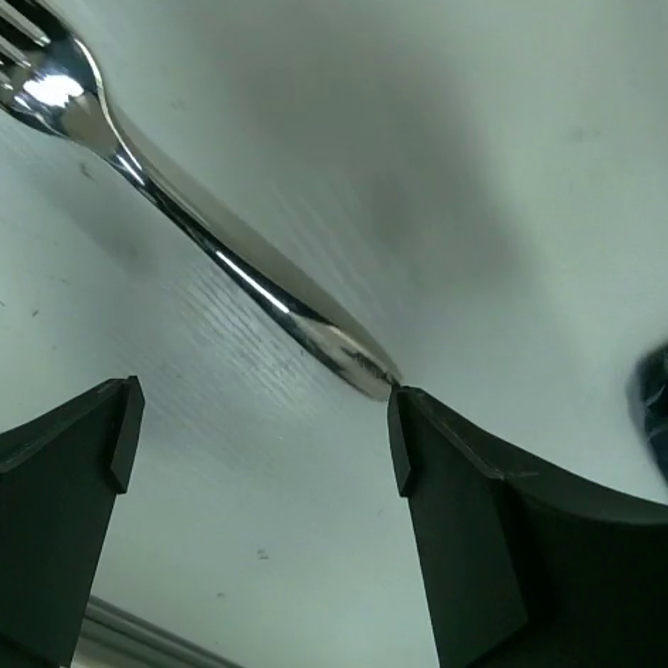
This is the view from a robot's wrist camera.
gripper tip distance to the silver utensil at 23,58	3.9 inches
